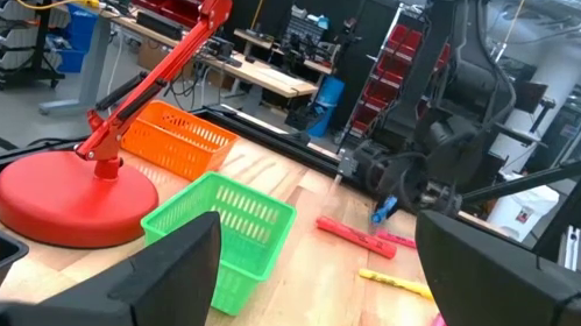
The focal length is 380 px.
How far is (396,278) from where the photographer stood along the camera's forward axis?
0.484 meters

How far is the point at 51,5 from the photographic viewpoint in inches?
98.09

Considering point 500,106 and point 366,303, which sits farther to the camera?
point 500,106

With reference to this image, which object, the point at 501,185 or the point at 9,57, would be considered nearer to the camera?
the point at 501,185

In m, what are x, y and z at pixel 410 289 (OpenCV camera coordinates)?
(0.153, 0.162, 0.481)

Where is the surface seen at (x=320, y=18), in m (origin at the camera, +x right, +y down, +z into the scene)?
(0.409, -1.967, 5.125)

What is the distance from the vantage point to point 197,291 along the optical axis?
8.5cm

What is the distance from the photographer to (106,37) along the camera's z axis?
271.8 cm

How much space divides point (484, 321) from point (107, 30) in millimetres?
3103

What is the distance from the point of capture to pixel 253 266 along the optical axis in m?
0.404

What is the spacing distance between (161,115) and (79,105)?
2.598 metres

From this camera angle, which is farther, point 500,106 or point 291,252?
point 500,106

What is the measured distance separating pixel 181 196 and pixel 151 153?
0.193 m

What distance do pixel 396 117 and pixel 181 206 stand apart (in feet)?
1.555

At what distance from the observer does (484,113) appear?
518mm

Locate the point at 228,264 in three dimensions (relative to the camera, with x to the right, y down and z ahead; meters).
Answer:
(-0.049, 0.081, 0.297)

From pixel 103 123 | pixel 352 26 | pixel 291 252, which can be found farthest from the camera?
pixel 352 26

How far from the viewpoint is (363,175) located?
75.4cm

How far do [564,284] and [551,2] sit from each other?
216.54 inches

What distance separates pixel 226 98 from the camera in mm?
3202

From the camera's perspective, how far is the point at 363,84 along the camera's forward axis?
16.630 ft

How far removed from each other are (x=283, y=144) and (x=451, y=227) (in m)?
0.728

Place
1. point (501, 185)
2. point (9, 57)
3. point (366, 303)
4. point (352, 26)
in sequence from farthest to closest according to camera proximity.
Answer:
point (352, 26) → point (9, 57) → point (501, 185) → point (366, 303)
